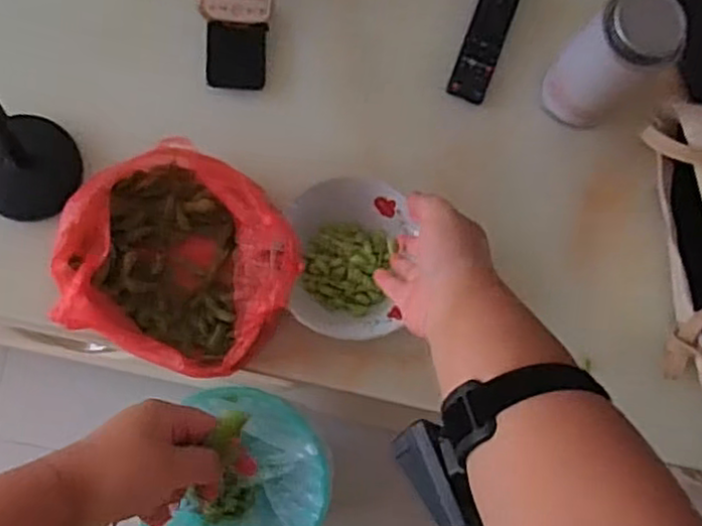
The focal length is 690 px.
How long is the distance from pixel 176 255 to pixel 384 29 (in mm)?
361

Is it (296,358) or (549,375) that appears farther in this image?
(296,358)

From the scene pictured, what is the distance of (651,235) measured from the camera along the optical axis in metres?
0.81

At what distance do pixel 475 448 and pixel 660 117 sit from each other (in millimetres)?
611

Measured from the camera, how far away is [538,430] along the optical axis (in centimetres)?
32.9

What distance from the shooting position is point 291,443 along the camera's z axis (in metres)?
0.95

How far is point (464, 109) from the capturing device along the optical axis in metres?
0.85

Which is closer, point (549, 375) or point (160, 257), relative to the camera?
point (549, 375)

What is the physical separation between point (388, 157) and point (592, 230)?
250 millimetres

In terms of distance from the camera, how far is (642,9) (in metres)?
0.75

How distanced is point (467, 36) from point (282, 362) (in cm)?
43.7

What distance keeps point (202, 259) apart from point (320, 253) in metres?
0.13

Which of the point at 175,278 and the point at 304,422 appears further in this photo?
the point at 304,422

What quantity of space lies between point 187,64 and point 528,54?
402 mm

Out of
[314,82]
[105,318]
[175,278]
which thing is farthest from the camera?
[314,82]

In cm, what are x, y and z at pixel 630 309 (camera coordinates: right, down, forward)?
(31.0, 5.8, 81.0)

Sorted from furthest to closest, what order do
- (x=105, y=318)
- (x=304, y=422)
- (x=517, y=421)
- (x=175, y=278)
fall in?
(x=304, y=422)
(x=175, y=278)
(x=105, y=318)
(x=517, y=421)

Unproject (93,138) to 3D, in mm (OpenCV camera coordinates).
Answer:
(-278, -129, 742)

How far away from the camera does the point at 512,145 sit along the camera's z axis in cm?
84.4

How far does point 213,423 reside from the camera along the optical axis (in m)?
0.40

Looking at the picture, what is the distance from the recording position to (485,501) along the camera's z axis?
343 mm

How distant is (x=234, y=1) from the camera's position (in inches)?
29.42

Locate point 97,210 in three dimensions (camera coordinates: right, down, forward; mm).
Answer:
(-244, -48, 653)
